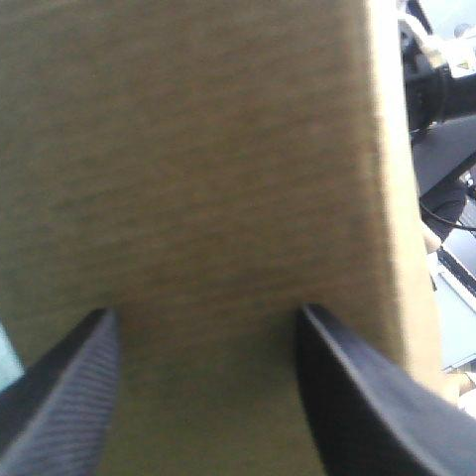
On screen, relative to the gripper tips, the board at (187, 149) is higher.
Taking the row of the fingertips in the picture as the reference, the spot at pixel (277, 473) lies below it.
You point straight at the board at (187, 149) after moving 1 centimeter left and 5 centimeters up.
